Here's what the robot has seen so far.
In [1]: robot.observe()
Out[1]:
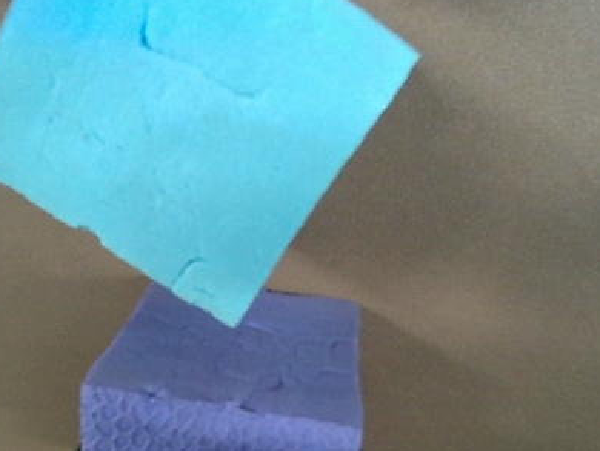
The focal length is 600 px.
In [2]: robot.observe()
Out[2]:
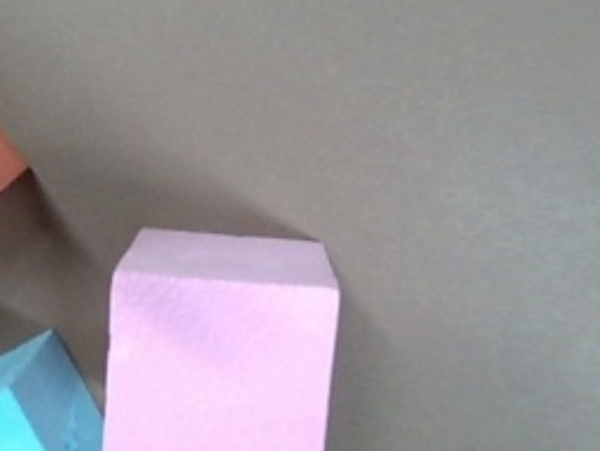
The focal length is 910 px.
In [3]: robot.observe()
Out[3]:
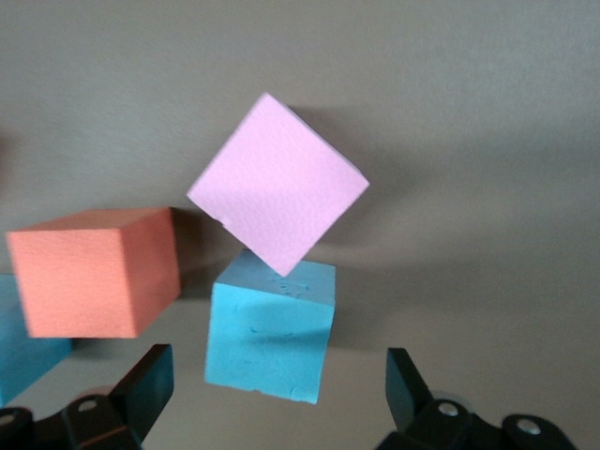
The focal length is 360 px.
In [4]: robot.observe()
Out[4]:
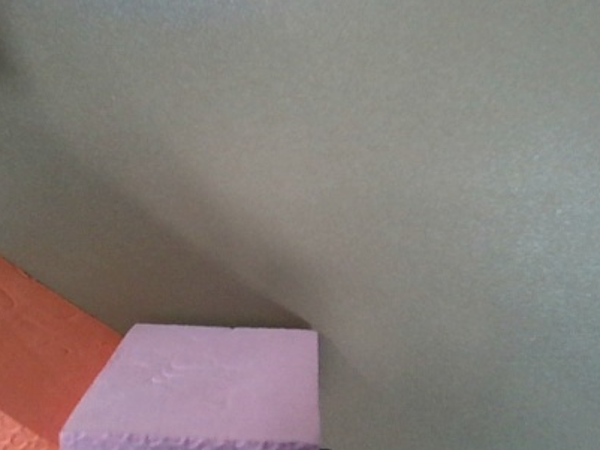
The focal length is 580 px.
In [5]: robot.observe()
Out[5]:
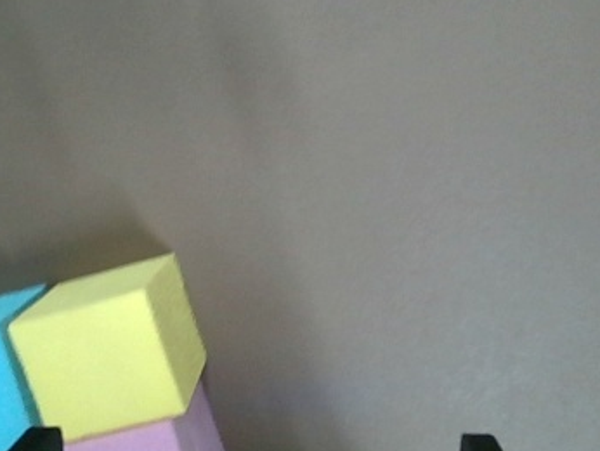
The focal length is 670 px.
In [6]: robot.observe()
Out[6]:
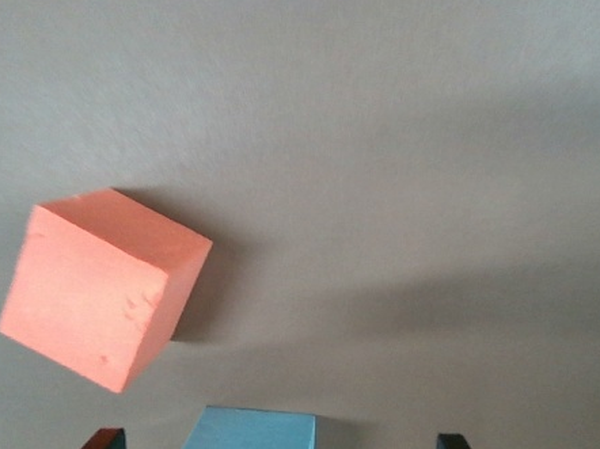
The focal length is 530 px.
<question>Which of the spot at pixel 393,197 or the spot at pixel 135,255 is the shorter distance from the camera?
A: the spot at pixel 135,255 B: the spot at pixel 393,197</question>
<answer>A</answer>
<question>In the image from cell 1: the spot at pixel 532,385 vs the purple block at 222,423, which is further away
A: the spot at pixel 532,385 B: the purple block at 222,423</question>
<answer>A</answer>
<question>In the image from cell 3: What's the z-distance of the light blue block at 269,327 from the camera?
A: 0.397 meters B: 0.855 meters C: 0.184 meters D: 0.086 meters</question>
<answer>C</answer>
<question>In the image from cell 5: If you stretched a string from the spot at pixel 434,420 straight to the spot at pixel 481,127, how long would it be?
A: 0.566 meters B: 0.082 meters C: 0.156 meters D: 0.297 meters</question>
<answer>C</answer>
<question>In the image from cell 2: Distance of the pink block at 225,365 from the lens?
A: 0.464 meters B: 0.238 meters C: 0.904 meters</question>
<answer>B</answer>
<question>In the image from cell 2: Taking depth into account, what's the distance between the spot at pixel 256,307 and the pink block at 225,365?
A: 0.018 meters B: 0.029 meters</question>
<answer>A</answer>
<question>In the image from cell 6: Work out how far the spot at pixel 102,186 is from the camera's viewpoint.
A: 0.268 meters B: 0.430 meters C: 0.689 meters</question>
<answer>A</answer>
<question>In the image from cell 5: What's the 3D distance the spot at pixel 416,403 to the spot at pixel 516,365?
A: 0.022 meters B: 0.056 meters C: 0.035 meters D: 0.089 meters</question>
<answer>B</answer>
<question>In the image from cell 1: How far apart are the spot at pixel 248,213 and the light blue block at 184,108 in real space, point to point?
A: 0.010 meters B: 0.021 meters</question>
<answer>B</answer>
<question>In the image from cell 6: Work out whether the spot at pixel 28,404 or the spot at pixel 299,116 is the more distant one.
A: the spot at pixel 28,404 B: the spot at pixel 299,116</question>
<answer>A</answer>
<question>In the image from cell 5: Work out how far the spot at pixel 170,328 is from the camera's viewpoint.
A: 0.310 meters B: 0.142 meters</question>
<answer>A</answer>
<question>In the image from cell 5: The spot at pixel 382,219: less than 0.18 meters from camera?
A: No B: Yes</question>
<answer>A</answer>
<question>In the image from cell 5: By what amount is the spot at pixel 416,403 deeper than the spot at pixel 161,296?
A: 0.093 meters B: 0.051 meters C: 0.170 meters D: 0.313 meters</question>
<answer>B</answer>
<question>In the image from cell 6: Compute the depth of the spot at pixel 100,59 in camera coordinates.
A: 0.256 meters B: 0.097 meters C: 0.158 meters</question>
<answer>A</answer>
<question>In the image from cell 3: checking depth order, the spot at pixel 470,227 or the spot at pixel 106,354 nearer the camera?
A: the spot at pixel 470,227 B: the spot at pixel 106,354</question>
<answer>A</answer>
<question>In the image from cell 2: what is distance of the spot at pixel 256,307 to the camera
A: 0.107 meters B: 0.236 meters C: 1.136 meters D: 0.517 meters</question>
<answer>B</answer>
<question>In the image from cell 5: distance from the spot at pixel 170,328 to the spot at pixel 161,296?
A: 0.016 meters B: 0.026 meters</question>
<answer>A</answer>
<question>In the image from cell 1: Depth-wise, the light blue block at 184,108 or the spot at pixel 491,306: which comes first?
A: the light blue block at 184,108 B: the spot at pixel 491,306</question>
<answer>A</answer>
